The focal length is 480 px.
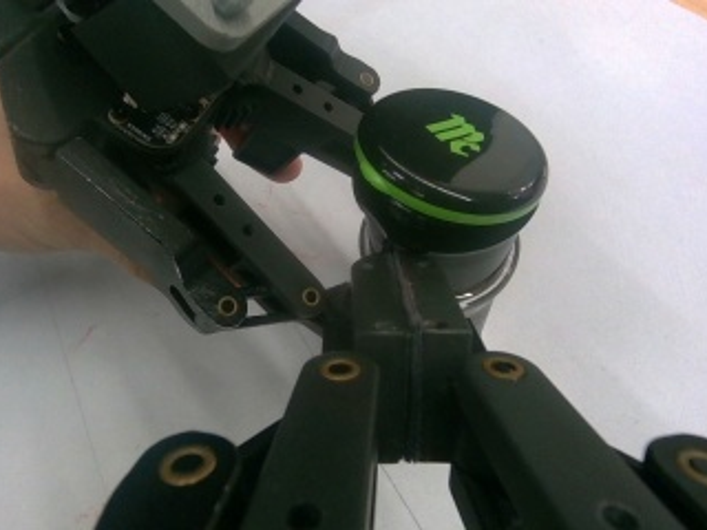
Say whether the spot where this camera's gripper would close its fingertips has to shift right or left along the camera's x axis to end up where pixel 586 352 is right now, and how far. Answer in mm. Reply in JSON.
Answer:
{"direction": "right", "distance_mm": 83}

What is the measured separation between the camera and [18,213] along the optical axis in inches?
5.50

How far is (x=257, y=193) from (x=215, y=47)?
17.8cm

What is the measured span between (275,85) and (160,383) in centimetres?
13.0

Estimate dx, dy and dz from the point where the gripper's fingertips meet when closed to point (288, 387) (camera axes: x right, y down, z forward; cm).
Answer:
(-3.3, 4.2, 7.7)

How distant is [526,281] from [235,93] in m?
0.140

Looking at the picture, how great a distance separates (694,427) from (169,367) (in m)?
0.200

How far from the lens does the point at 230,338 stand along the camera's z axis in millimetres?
203

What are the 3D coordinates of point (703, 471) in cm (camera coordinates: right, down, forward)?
(3.8, 2.3, 5.2)

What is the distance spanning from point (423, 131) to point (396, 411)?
0.060 meters

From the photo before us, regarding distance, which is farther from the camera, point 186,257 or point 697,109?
point 697,109

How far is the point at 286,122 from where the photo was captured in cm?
14.3

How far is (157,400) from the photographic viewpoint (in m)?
0.191

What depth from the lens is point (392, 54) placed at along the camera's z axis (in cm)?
29.1

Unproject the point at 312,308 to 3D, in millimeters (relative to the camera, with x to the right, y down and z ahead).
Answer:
(-11, 11, 125)

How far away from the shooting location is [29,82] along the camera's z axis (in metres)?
0.098

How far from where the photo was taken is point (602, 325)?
0.193 m

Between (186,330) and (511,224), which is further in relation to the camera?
(186,330)

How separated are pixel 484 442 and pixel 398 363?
0.019m

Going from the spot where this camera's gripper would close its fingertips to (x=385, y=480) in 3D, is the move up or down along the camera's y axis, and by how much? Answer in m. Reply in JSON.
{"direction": "down", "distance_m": 0.070}

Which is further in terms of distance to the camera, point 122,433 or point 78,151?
point 122,433

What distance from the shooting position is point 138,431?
0.609ft

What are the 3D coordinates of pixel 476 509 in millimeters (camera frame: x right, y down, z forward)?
(17, 34, 67)

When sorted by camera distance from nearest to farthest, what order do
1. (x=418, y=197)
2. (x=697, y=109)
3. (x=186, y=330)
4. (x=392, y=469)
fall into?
(x=418, y=197) < (x=392, y=469) < (x=186, y=330) < (x=697, y=109)

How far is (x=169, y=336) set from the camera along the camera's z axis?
0.206 metres

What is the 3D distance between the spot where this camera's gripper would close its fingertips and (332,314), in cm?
2.0

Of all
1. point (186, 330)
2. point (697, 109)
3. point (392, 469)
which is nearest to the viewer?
point (392, 469)
